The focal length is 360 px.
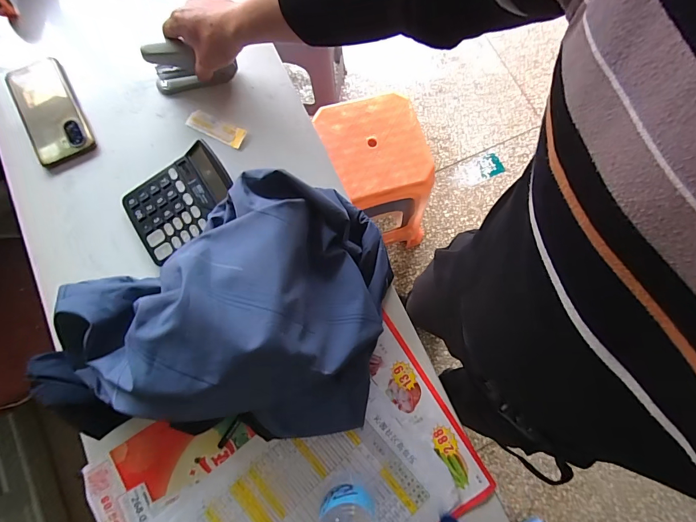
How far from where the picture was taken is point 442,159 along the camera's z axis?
1.430 meters

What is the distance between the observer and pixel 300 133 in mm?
537

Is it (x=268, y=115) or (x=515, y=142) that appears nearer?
(x=268, y=115)

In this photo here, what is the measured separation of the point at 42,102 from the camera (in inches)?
20.18

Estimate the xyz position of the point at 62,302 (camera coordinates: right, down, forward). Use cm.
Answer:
(-27.5, 4.0, 34.6)

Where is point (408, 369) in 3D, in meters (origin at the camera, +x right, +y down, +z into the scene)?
(0.078, 0.138, 0.457)

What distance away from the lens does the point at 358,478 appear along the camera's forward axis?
0.427 meters

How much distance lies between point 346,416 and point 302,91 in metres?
1.368

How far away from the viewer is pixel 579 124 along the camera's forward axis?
190mm

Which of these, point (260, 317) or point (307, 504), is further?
point (307, 504)

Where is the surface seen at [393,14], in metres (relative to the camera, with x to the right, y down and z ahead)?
(0.044, -0.240, 0.349)

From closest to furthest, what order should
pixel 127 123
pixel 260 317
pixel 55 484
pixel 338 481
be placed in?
1. pixel 260 317
2. pixel 338 481
3. pixel 127 123
4. pixel 55 484

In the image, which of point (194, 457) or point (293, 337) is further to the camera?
point (194, 457)

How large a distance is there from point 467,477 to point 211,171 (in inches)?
19.68

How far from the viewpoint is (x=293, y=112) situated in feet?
1.761

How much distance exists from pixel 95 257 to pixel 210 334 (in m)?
0.287

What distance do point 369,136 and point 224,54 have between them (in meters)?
0.538

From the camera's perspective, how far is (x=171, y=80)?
20.64 inches

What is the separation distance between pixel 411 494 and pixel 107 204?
542 millimetres

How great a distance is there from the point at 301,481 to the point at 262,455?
0.180 ft

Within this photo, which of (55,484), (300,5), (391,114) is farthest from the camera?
(55,484)

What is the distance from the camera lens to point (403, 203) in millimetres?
1002

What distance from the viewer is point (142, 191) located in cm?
48.1
